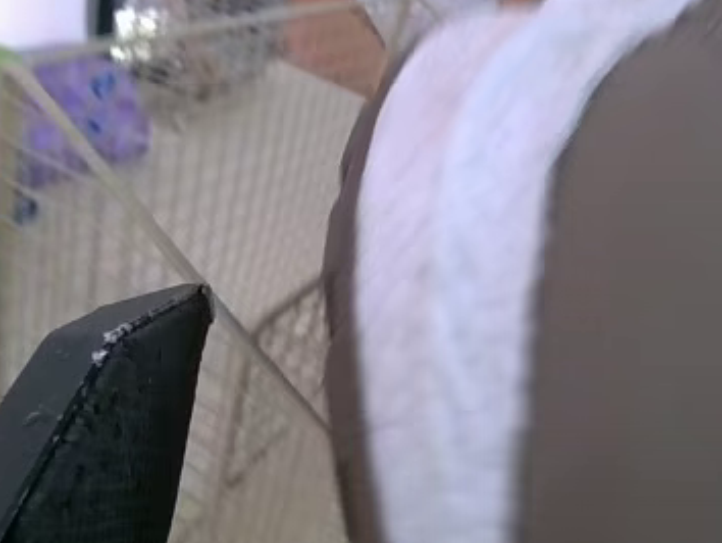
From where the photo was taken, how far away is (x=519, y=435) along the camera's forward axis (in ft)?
0.24

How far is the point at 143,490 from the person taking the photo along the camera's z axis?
0.08m

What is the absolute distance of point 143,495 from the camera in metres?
0.08

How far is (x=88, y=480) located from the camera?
2.74 inches

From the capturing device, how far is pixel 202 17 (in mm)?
687

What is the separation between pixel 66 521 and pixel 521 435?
0.04 m

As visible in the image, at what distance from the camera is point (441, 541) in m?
0.07

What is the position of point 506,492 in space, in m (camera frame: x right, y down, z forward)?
(0.013, 0.020, 0.072)

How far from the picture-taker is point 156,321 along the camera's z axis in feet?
0.28

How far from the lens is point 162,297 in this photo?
3.61 inches

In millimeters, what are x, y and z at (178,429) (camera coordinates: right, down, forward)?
(-20, 17, 89)

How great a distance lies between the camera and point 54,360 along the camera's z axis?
76 mm

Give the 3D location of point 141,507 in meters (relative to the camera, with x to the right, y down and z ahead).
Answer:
(-0.021, 0.023, 0.080)
